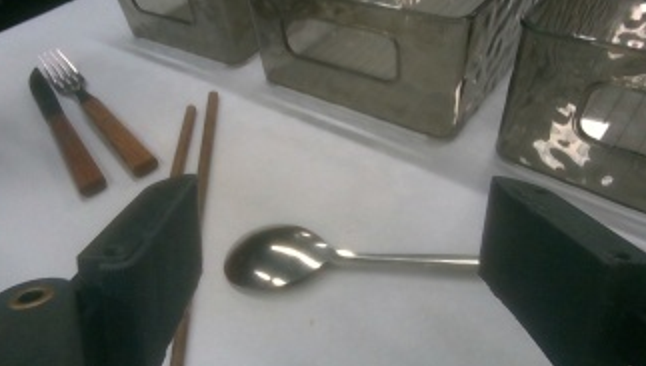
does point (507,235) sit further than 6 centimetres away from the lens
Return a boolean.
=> True
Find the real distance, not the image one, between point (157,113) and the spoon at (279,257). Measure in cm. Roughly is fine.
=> Approximately 17 centimetres.
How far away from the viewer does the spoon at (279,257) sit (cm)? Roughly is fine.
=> Approximately 21 centimetres.
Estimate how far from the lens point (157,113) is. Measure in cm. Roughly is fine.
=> Approximately 31 centimetres.
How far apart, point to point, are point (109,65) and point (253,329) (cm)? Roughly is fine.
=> Approximately 30 centimetres.
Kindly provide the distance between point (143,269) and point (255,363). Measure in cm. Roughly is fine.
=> Approximately 13 centimetres.
